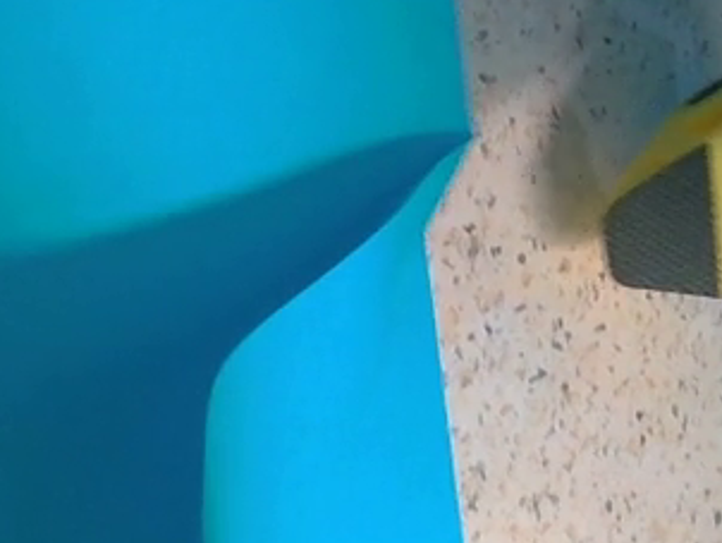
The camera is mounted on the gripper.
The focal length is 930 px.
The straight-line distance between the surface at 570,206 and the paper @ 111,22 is 0.10 m.
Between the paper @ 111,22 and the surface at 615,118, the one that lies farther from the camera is the surface at 615,118.
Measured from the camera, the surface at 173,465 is 0.12 m away.
